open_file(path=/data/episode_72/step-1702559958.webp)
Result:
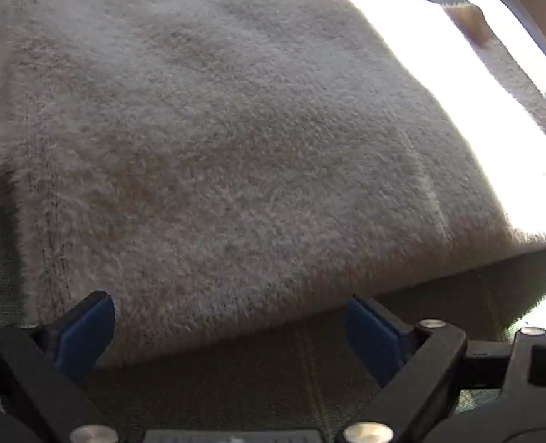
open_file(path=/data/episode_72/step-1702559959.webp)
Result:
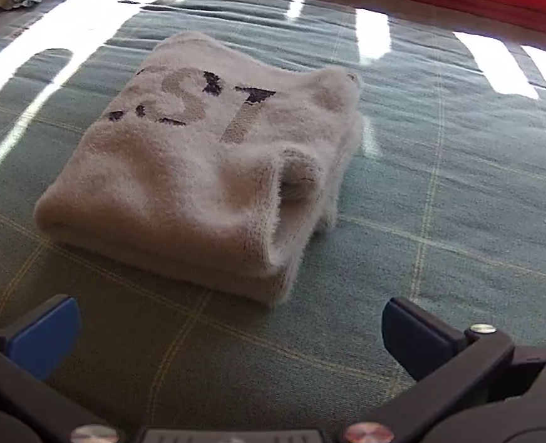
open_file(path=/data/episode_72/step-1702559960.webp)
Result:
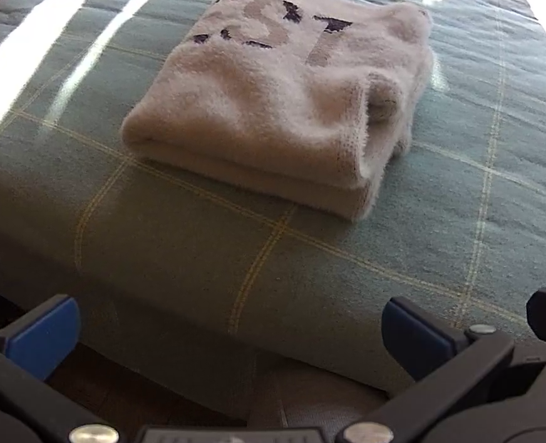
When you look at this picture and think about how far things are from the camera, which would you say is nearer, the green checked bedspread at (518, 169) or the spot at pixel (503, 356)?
the spot at pixel (503, 356)

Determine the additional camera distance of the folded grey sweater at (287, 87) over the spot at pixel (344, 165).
4.7 cm

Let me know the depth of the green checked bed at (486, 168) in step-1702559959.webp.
48.7 cm

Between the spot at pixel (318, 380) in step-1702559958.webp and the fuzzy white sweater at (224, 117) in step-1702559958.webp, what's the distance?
13.5 cm

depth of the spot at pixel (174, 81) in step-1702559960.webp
37.2 cm

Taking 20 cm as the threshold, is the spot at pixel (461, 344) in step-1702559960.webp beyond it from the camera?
no

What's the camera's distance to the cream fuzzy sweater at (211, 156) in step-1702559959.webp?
35.8 cm

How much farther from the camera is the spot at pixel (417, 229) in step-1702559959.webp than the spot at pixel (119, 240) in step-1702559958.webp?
24.1 cm

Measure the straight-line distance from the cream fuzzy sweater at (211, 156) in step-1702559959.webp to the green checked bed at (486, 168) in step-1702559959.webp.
31.8 cm

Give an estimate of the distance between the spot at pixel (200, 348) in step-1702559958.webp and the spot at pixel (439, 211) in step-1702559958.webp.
15.0 cm

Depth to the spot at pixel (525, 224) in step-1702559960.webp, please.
36.9 cm

